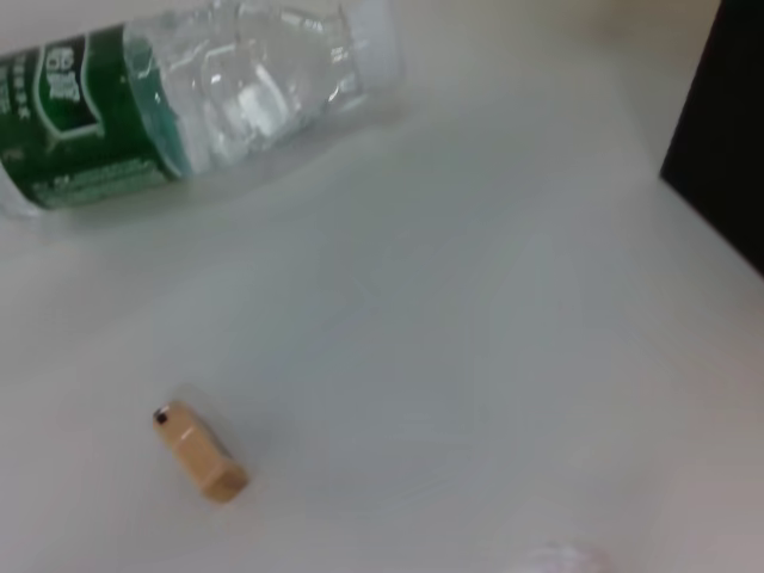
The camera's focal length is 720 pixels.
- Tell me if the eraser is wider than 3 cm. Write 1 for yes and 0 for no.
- 0
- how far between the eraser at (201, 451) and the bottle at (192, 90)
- 12.8 cm.
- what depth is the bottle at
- 26.2 cm.
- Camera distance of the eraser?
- 23.0 cm.
